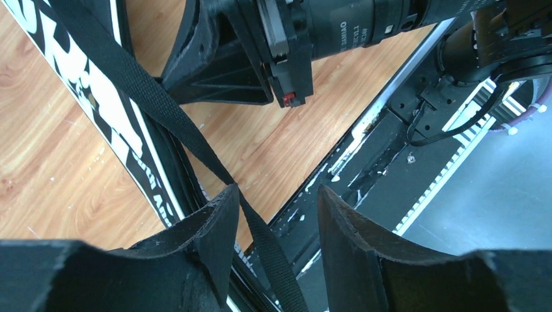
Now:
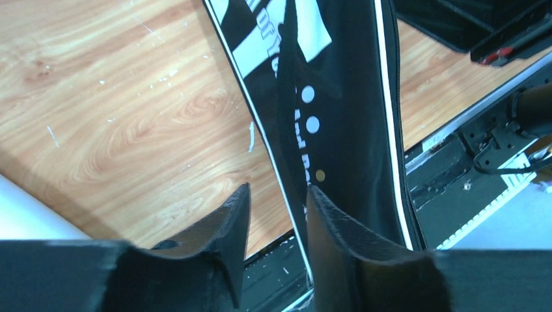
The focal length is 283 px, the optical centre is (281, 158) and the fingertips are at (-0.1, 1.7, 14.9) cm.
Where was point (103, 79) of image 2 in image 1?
[52, 176]
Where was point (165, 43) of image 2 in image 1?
[87, 129]
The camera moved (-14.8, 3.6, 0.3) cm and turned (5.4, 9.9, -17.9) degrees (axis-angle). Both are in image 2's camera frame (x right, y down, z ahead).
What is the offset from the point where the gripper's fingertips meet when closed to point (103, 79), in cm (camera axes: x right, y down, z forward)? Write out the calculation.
Match in image 1: (52, 176)
Lens distortion: small
With the camera's turn undone = (52, 176) rotated by (-5.4, -9.9, 17.9) degrees = (-39, 115)
Shift in x = -39 - 103 = -142 px
Pixels from centre = -39 - 281 = -320 px
Depth = (focal length × move right - pixels from centre × move ahead) / shift = (283 × (-14.8) - (-320) × 0.3) / (-142) = (-4188.4 - (-96)) / (-142) = -4092.4 / (-142) = 28.8 cm
Right of the camera ≈ -18.3 cm
Down from the camera ≈ -8.2 cm
From the fingertips = (right, down, depth) - fingertips = (-18.3, -8.2, 28.8) - (-0.1, 1.7, 14.9) = (-18.2, -9.9, 13.9) cm
Between the fingers? no
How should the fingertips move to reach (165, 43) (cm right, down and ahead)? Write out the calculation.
Match in image 1: (87, 129)
Lens distortion: small
With the camera's turn undone = (87, 129) rotated by (-5.4, -9.9, 17.9) degrees = (27, 79)
Shift in x = 27 - 165 = -138 px
Pixels from centre = 27 - 281 = -254 px
Depth = (focal length × move right - pixels from centre × move ahead) / shift = (283 × (-14.8) - (-254) × 0.3) / (-138) = (-4188.4 - (-76.2)) / (-138) = -4112.2 / (-138) = 29.8 cm
Right of the camera ≈ -12.3 cm
Down from the camera ≈ -12.3 cm
From the fingertips = (right, down, depth) - fingertips = (-12.3, -12.3, 29.8) - (-0.1, 1.7, 14.9) = (-12.2, -14.0, 14.9) cm
Between the fingers? no
